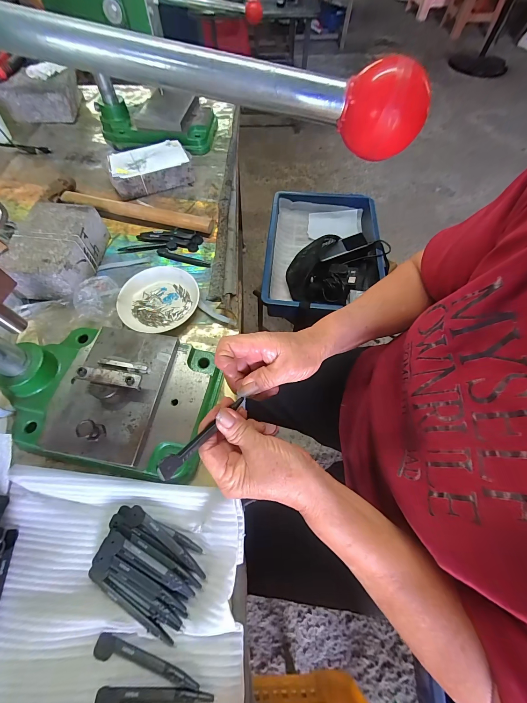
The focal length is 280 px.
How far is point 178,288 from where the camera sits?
0.435m

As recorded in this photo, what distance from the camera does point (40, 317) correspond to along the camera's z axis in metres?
0.399

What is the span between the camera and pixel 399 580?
22.0cm

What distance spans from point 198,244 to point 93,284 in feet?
0.596

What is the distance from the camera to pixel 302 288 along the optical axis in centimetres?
63.9

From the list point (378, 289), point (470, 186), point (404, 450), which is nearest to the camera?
point (404, 450)

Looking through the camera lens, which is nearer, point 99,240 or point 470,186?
point 99,240

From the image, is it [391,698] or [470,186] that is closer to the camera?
[391,698]

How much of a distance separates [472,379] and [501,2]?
265.0 centimetres

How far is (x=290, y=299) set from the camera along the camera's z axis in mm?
728

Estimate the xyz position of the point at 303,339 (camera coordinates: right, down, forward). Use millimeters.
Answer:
(39, -14, 275)

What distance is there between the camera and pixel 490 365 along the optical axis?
0.683ft

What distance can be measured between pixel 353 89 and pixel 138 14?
63.6 centimetres

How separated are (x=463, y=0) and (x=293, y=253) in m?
2.264

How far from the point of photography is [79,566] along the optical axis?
0.275 meters

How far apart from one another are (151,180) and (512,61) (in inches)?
95.01

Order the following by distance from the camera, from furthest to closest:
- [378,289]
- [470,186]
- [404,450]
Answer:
1. [470,186]
2. [378,289]
3. [404,450]

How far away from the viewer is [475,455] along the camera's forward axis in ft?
0.669

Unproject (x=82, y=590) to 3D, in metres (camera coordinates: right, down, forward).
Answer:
(-0.174, 0.227, 0.268)

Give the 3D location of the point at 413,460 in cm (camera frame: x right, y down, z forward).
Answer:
(13.7, 9.8, 26.0)

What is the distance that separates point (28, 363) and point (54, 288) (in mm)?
133

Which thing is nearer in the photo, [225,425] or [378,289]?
[225,425]

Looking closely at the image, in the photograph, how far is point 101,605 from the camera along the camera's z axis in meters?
0.264
